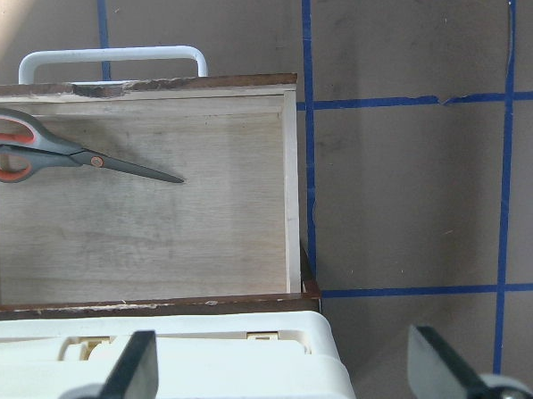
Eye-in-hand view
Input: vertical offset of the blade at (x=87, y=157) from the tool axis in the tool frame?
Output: Up 6.1 centimetres.
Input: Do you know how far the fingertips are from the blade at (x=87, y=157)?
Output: 28.3 centimetres.
